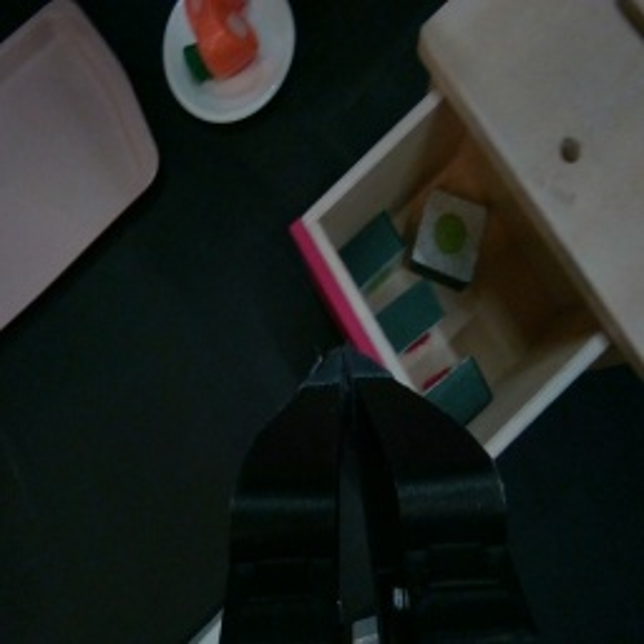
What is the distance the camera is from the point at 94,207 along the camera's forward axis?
29.0 cm

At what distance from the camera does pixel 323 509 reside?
0.072m

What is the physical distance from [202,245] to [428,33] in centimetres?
17.9

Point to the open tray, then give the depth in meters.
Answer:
(449, 252), 0.233 meters

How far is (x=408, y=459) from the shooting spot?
81 mm

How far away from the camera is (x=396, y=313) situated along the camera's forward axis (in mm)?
222

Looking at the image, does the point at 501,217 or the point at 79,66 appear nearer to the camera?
the point at 501,217

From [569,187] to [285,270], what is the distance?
0.560 feet

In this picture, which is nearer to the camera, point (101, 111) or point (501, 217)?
point (501, 217)

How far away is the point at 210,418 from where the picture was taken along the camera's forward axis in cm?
25.8

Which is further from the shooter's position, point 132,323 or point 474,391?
point 132,323

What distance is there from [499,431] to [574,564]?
12.3 cm

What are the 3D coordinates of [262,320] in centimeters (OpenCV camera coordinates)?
(-4.1, 0.0, 26.8)

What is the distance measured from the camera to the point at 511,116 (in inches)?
6.62

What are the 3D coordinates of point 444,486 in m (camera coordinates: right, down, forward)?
(0.023, 0.023, 0.074)

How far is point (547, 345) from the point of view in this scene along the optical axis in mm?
217

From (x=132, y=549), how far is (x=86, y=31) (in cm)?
29.9

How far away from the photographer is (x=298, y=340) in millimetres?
264
